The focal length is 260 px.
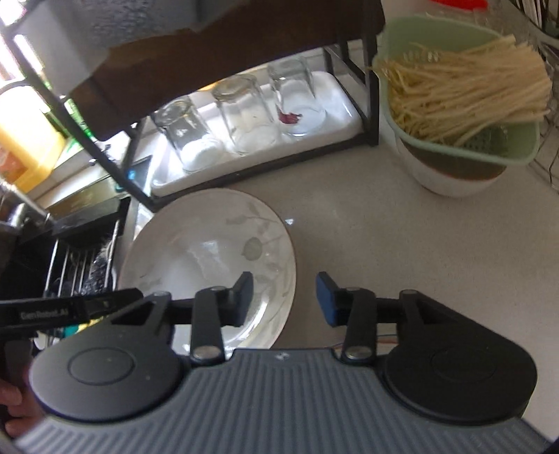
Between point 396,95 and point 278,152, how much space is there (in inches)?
5.95

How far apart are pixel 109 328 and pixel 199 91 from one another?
293mm

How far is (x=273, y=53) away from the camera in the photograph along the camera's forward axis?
0.252 metres

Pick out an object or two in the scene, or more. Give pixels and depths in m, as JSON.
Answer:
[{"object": "pale speckled tabletop", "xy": [367, 224], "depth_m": 0.238}, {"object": "white bowl", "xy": [444, 178], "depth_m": 0.176}]

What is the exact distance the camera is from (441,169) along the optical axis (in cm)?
17.0

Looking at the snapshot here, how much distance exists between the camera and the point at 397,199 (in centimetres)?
24.3

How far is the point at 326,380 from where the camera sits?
0.047 m

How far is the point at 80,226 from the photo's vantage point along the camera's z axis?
14.44 inches

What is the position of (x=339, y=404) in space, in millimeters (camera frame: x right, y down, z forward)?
(11, 36, 40)

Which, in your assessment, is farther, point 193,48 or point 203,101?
point 203,101

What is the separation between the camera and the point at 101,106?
248mm

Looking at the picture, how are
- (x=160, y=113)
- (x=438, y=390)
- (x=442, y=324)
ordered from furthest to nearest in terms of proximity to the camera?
(x=160, y=113) > (x=442, y=324) > (x=438, y=390)

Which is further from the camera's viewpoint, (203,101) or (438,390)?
(203,101)

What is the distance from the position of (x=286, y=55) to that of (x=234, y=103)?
0.086 m

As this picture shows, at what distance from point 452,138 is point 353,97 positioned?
0.676ft

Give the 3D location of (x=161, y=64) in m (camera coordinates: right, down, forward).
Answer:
(-0.135, -0.169, 0.227)

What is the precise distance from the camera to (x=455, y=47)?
155mm

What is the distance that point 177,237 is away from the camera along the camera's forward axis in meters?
0.239
